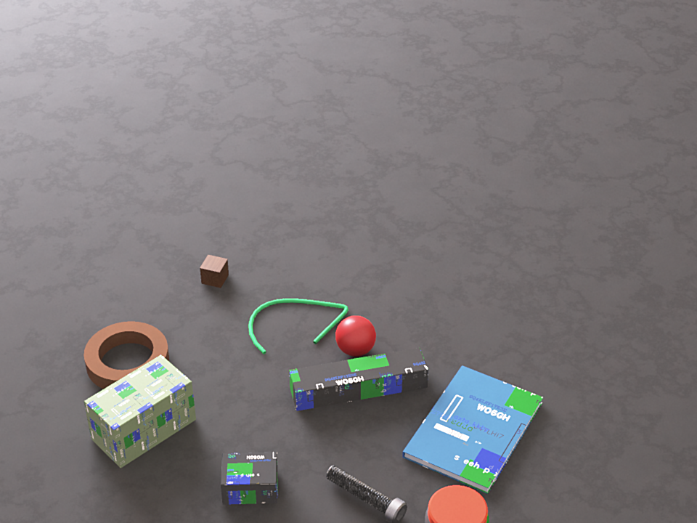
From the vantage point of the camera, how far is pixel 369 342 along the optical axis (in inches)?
68.40

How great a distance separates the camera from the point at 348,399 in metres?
1.698

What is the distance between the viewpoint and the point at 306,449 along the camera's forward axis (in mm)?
1637

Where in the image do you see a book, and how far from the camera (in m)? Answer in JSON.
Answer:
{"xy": [473, 428], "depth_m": 1.649}

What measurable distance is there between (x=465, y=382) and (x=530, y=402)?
93 millimetres

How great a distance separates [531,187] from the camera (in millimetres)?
2059

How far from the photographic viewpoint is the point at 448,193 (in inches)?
80.59

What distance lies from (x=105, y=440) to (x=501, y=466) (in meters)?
0.508

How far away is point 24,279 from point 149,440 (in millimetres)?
404

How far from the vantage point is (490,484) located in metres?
1.580

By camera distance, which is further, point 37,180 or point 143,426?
point 37,180

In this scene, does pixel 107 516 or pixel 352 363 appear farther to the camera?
pixel 352 363

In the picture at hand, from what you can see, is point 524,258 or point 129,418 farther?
point 524,258

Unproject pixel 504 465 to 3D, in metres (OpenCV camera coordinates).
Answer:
(0.201, 0.263, 1.617)

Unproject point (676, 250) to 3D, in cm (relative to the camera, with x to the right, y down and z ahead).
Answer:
(50.7, -1.6, 194.0)

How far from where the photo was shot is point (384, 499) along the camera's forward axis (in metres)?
1.546

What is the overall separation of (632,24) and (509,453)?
115.0 cm

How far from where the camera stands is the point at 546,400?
1.704 meters
